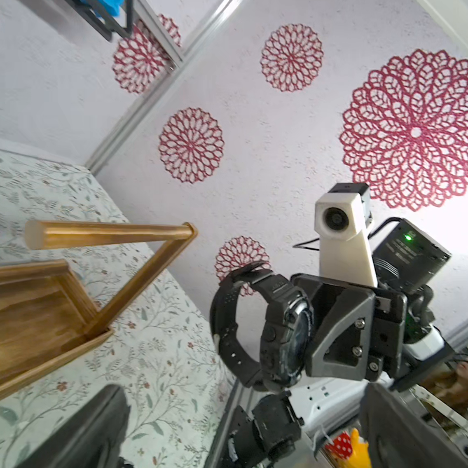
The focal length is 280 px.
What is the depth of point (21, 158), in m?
0.620
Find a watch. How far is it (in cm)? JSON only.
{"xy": [270, 374], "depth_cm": 16.6}
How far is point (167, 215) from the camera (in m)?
0.878
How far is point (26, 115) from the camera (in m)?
0.590
